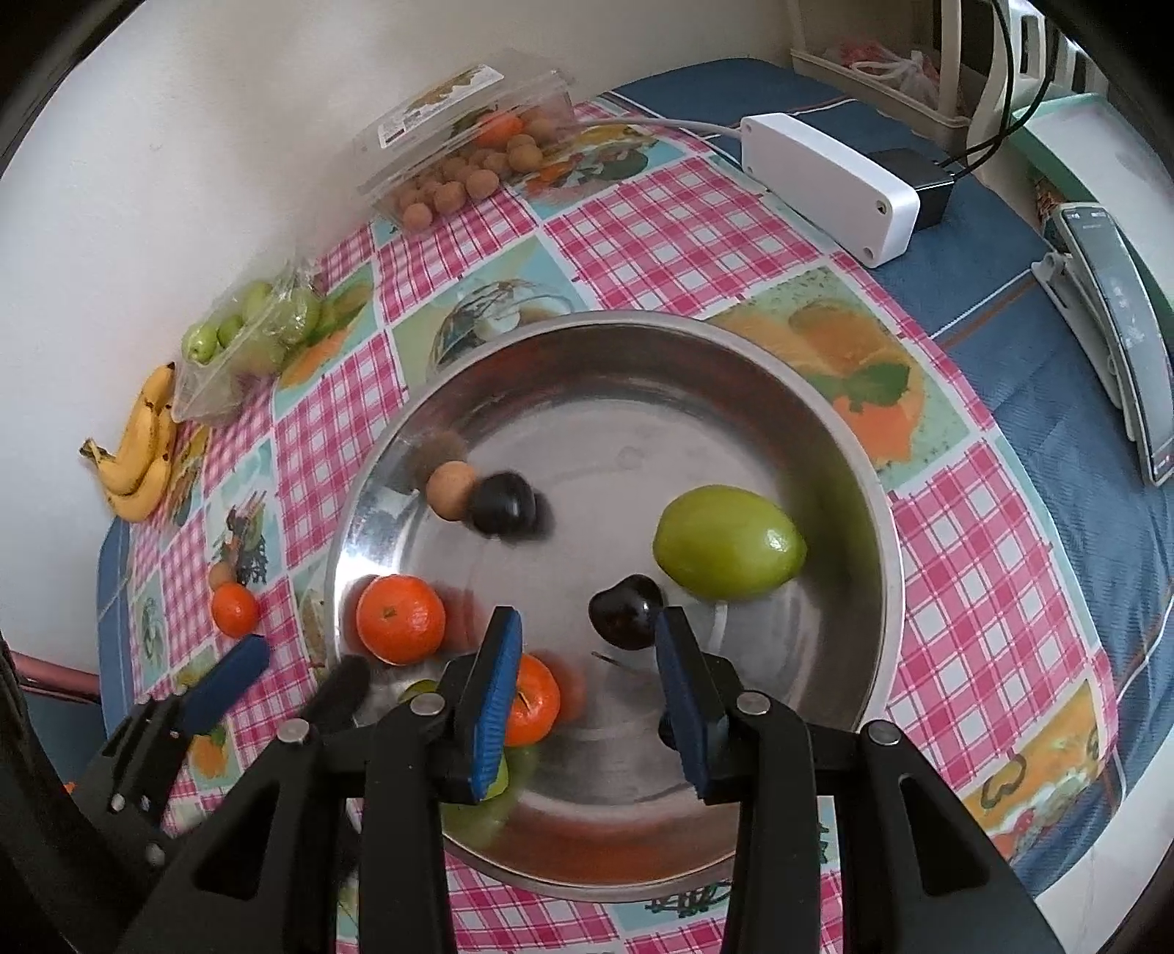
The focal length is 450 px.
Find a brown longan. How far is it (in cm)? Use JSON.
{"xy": [452, 490], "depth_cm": 19.1}
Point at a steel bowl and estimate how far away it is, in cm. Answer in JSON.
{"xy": [866, 470], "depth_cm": 12.9}
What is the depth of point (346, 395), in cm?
26.5
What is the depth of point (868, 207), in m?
0.153
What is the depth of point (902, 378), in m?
0.162
